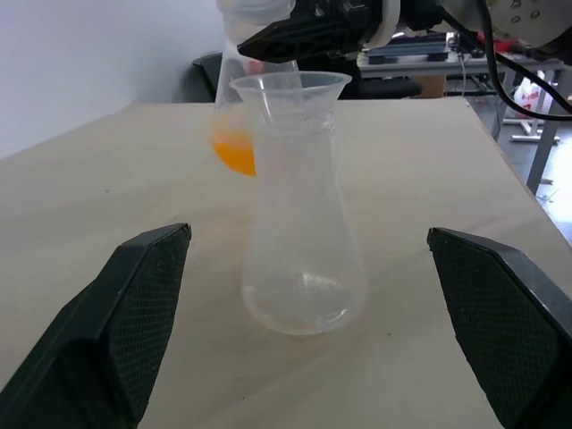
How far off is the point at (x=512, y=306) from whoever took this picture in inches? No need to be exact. It's roughly 3 inches from the lens.
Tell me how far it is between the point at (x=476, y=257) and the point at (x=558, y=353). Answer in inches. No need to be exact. About 1 inch.
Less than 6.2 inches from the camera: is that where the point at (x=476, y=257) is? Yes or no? yes
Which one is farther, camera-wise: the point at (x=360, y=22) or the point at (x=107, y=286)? The point at (x=360, y=22).
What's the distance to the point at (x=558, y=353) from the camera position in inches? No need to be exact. 2 inches or so.
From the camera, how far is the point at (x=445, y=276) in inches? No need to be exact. 4 inches from the camera.
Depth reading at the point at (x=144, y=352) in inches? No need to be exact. Approximately 3 inches.
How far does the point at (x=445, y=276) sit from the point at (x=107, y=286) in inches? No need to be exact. Close to 3 inches.
